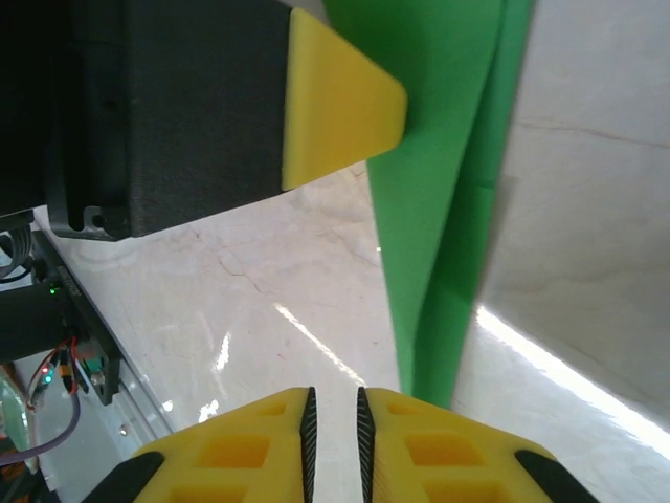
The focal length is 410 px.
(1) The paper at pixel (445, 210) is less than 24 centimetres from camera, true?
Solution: yes
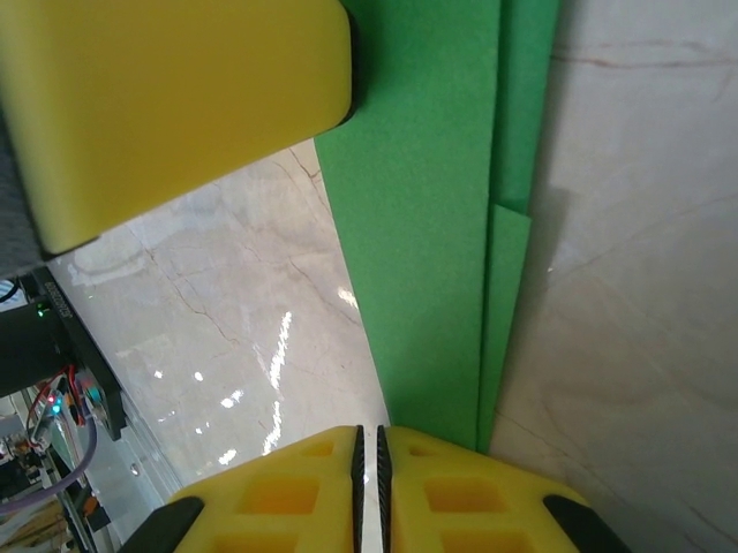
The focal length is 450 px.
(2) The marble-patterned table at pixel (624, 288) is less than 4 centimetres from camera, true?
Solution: no
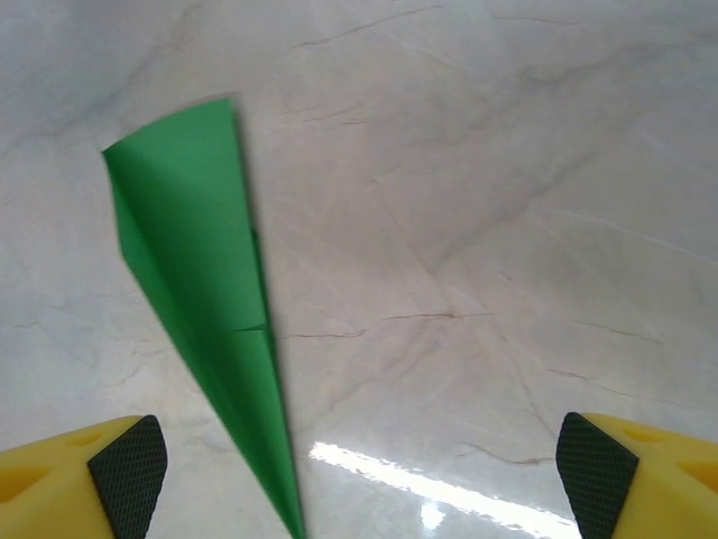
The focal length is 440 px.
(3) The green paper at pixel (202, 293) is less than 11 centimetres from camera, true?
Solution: no
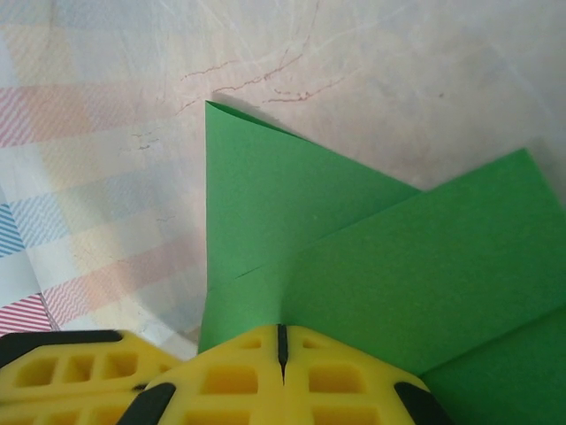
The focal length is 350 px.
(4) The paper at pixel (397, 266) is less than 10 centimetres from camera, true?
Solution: yes
